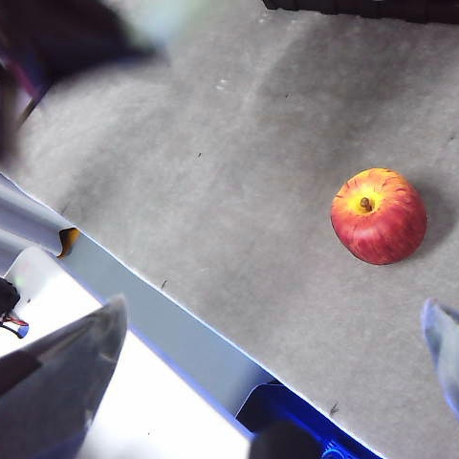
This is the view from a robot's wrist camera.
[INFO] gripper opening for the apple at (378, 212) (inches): 2.9
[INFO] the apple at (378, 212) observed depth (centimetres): 31.4
